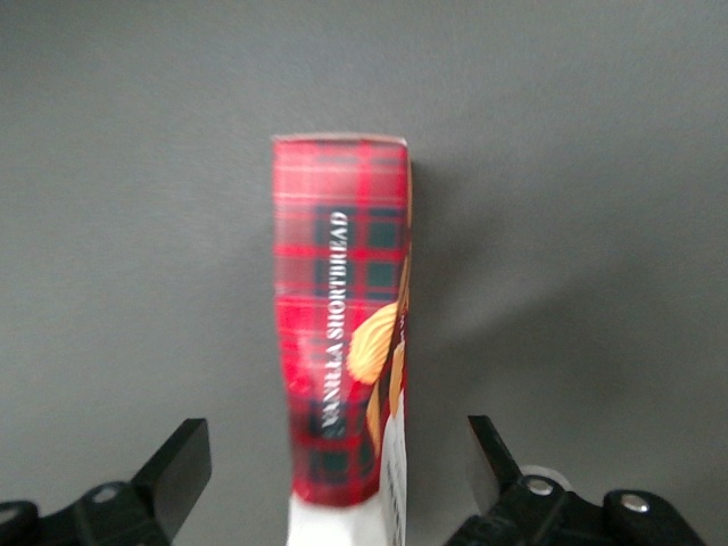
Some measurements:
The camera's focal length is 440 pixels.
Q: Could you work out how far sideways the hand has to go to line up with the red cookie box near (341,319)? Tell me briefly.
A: 0.2 in right, roughly.
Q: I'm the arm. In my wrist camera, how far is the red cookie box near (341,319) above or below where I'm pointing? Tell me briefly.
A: Target offset 1.8 in up.
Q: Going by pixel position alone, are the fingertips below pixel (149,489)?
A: No.
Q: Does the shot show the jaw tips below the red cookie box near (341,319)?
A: Yes.
